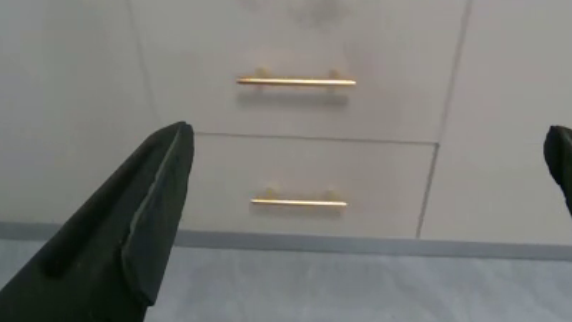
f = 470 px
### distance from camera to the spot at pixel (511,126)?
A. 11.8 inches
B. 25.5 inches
B. 25.5 inches

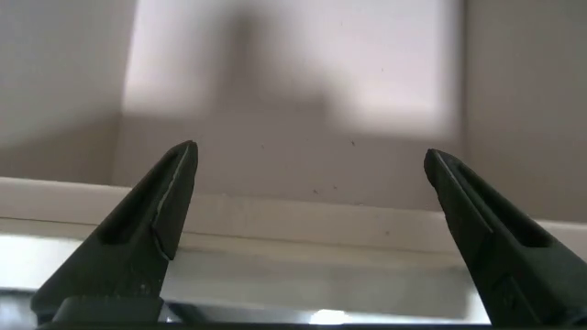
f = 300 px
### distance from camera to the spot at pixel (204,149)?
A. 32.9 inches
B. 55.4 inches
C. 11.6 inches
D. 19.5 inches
C. 11.6 inches

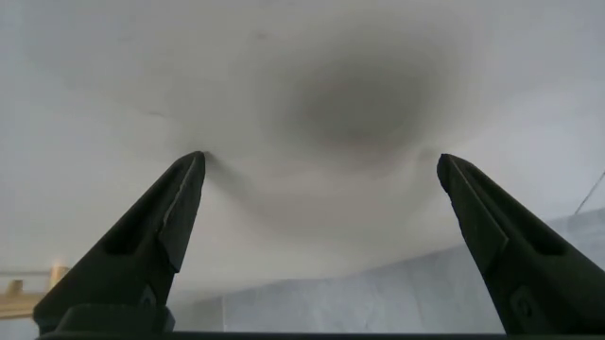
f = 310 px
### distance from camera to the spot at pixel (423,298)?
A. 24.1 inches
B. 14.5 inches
A. 24.1 inches

